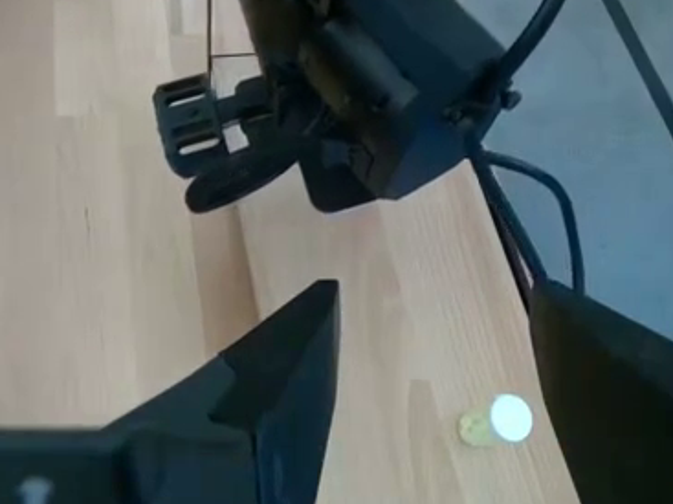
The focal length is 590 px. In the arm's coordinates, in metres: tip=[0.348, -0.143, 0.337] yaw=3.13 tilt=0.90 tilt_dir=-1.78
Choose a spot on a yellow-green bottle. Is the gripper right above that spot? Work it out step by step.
Yellow-green bottle: pixel (496, 420)
Where the gripper would land: (264, 473)
Offset right in the image ≈ 0.124 m
Offset up in the image ≈ 0.022 m
Image right, in the arm's axes = (cos(yaw), sin(yaw)) = (cos(3.13), sin(3.13)) = (-1.000, 0.012)
Image up, in the arm's axes = (-sin(yaw), cos(yaw)) = (-0.012, -1.000)
Move = offset right · image right + offset up · image up = 0.124 · (-1.000, 0.012) + 0.022 · (-0.012, -1.000) = (-0.124, -0.021) m
Goal = tip + move = (0.348, -0.143) + (-0.124, -0.021) = (0.224, -0.164) m
Length of the move = √((-0.124)² + (-0.021)²) = 0.126 m
Lined up (within 0.02 m)? 0.126 ≥ 0.02, so no
